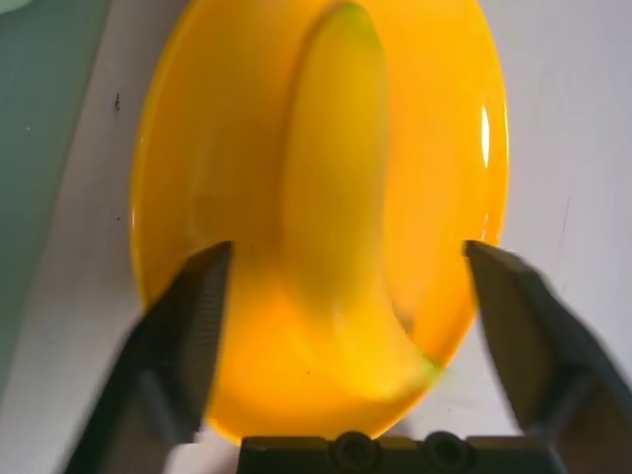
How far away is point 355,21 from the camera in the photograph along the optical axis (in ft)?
0.45

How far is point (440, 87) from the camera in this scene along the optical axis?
181mm

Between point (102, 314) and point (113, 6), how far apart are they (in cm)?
8.1

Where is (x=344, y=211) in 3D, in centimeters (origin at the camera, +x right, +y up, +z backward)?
(0.9, 0.8, -13.7)

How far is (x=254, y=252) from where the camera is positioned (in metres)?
0.13

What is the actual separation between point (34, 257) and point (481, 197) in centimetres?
18.6

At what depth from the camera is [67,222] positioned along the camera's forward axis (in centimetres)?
10.6

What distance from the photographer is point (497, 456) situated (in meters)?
0.06

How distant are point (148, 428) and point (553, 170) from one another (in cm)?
29.7

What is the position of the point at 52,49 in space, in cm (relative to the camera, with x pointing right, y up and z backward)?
(-6.3, 4.5, -9.8)

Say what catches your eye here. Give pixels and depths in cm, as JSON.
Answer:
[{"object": "banana", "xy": [336, 189], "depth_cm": 13.5}]

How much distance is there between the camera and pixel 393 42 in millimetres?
163

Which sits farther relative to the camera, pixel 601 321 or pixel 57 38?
pixel 601 321

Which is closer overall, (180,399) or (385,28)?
(180,399)

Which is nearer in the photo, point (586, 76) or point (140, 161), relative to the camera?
point (140, 161)

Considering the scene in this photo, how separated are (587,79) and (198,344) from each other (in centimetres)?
33.5

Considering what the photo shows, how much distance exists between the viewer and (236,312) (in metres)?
0.13

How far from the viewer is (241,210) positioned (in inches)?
5.07
